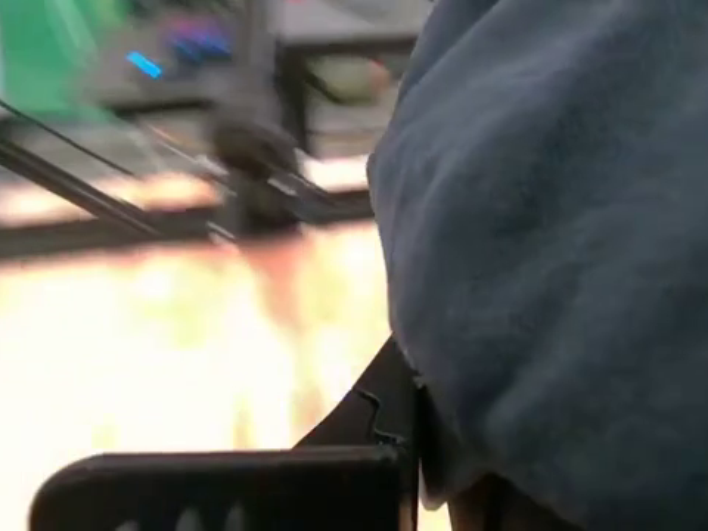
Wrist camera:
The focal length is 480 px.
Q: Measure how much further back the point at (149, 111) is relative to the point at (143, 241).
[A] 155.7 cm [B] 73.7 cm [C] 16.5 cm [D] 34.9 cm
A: [D]
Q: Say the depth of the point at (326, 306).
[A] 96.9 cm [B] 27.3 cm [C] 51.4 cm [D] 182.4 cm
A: [C]
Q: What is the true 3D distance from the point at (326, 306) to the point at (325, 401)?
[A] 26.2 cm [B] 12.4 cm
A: [B]
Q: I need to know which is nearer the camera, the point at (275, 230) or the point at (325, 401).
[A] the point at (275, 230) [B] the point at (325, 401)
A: [B]
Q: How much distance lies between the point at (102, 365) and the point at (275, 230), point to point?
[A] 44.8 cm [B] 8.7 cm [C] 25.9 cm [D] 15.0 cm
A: [C]
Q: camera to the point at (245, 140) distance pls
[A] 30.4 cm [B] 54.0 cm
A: [B]
